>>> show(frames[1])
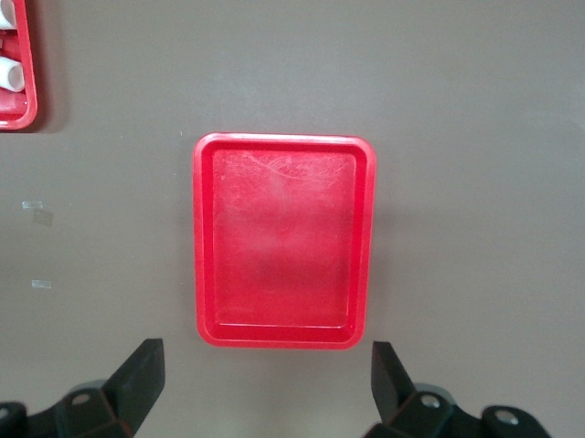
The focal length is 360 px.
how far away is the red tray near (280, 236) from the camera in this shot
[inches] 21.9
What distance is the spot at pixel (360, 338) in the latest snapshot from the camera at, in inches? 23.3
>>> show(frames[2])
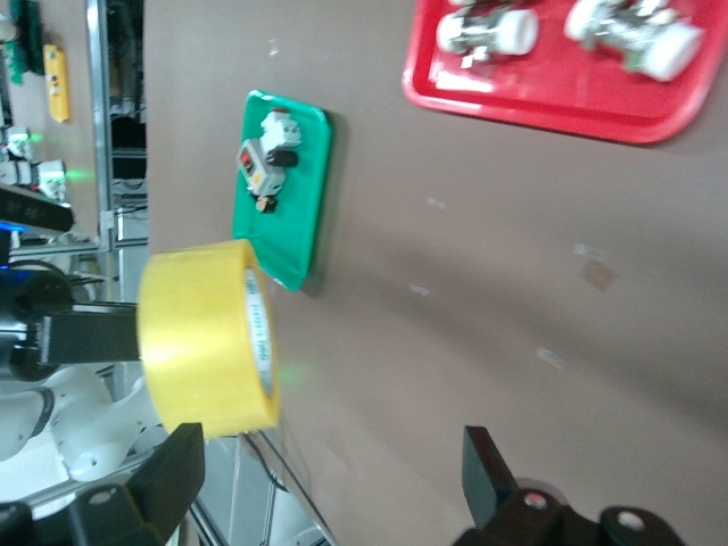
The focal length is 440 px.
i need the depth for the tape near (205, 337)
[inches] 8.3
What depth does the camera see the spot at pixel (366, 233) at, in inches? 27.9
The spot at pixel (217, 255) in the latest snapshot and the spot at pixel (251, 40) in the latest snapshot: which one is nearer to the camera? spot at pixel (217, 255) in the latest snapshot
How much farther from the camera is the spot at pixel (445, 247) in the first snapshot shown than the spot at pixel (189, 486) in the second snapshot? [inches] 16.7
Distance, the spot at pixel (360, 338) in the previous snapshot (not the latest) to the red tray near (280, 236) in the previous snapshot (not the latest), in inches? 8.7
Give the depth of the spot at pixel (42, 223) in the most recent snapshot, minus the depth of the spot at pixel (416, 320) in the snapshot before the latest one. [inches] -10.8
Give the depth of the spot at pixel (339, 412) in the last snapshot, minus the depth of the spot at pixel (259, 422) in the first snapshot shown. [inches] 8.0
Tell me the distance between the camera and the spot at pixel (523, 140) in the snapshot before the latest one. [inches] 20.8
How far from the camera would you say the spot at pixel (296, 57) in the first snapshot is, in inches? 20.1
